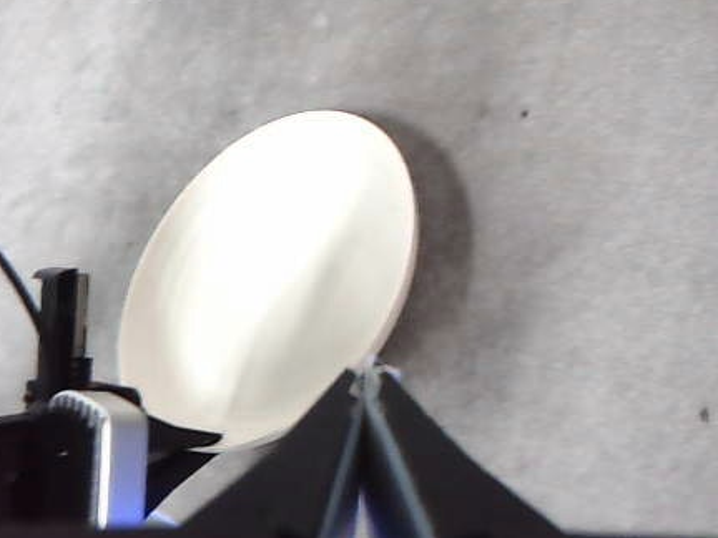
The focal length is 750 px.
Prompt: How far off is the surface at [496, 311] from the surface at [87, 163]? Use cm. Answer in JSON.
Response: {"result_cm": 38.7}

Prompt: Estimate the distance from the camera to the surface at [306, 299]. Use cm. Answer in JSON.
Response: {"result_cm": 43.0}

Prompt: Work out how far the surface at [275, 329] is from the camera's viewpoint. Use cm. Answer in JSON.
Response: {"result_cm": 43.9}

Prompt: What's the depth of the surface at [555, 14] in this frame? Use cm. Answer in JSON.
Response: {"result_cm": 38.1}

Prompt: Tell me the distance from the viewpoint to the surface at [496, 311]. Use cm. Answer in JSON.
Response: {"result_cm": 35.9}

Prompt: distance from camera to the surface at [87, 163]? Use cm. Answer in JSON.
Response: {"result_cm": 60.1}

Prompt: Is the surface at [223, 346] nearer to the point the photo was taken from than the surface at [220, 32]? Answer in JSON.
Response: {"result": true}

